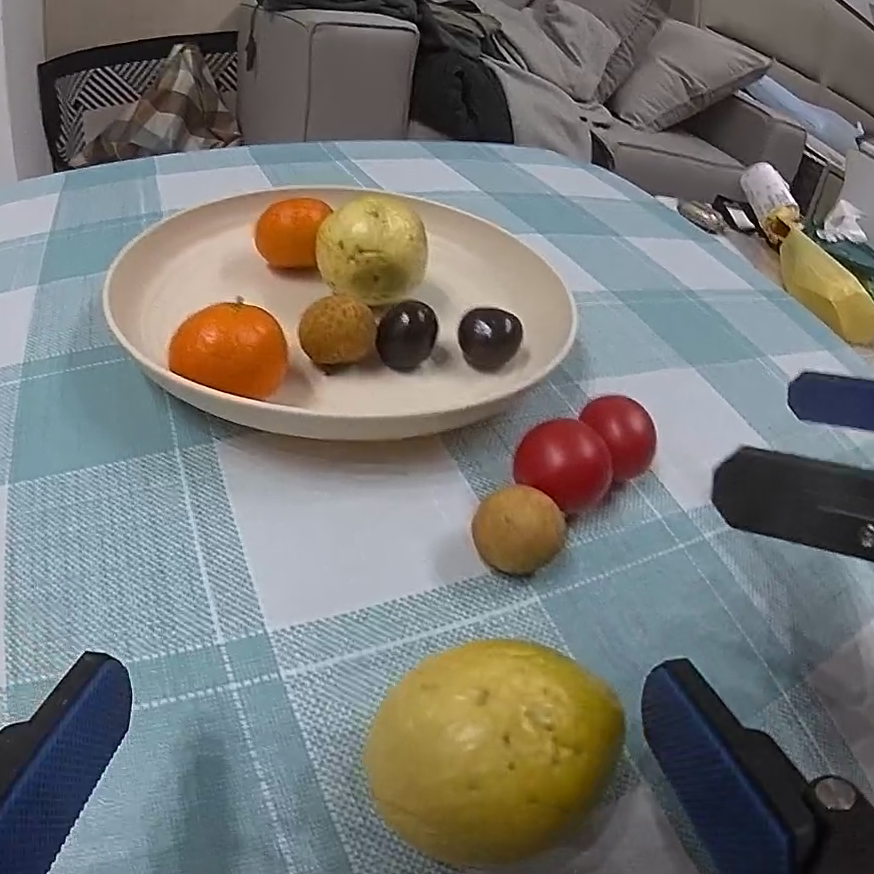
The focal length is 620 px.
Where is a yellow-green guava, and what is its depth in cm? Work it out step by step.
Pixel: (373, 247)
Edges: (313, 250), (428, 250)
Span in the image = 428 − 313 = 115 px
Physical span ≈ 4.7 cm
Depth = focal length × physical span ÷ span in the image = 620 × 4.7 ÷ 115 = 25.3 cm
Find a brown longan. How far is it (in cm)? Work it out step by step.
Pixel: (518, 530)
Edges: (479, 555), (556, 504)
Span in the image = √((556 − 479)² + (555 − 504)²) = 92 px
Physical span ≈ 2.6 cm
Depth = focal length × physical span ÷ span in the image = 620 × 2.6 ÷ 92 = 17.5 cm
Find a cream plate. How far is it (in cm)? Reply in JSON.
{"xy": [203, 255], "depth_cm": 27.9}
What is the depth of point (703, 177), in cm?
119.2
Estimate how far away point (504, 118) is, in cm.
94.1
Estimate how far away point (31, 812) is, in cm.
6.7
